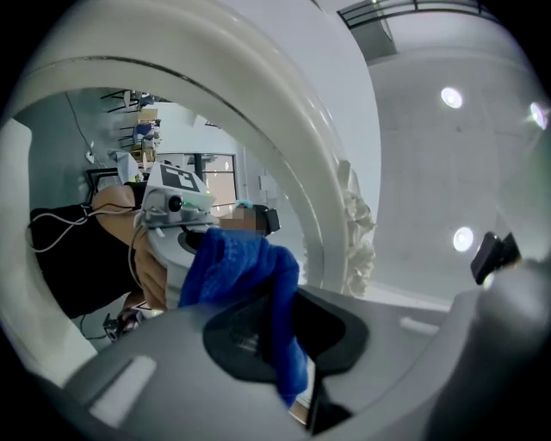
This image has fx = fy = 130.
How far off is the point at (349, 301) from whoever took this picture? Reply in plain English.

Somewhere near 6.0 centimeters.

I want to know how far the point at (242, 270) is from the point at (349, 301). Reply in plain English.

Looks like 7.0 centimeters.

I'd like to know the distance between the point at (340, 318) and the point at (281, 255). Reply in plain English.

Best guess: 5.9 centimeters.

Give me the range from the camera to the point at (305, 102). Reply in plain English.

I'd estimate 7.8 centimeters.

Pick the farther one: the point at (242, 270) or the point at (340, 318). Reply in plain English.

The point at (242, 270) is the more distant one.

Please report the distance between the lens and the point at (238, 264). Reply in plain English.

I'd say 8.4 centimeters.

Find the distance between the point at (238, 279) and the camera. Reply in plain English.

The point at (238, 279) sits about 8.8 centimeters away.

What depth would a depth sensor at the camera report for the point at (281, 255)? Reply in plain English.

Roughly 9.7 centimeters from the viewpoint.

